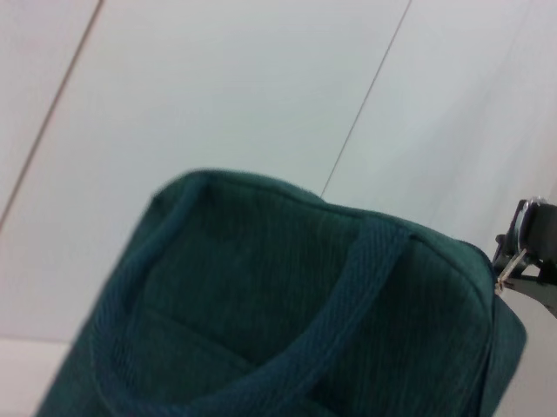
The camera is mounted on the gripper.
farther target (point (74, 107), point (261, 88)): point (261, 88)
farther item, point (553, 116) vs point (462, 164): point (553, 116)
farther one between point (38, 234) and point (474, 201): point (474, 201)
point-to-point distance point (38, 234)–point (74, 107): 10.4cm
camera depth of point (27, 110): 38.3cm
